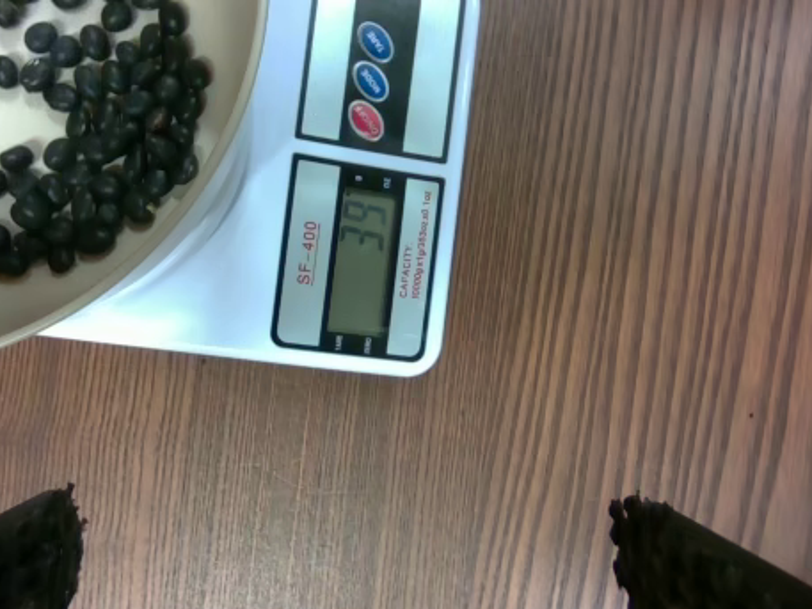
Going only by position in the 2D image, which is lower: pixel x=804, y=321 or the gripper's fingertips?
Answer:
In the 2D image, the gripper's fingertips appear lower than pixel x=804, y=321.
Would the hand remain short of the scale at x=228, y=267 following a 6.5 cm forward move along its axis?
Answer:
yes
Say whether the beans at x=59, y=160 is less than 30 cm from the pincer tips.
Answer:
yes
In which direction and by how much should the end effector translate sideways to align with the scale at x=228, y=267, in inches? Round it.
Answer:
From here, 2 in left.
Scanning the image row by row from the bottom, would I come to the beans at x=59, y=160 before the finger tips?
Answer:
No.
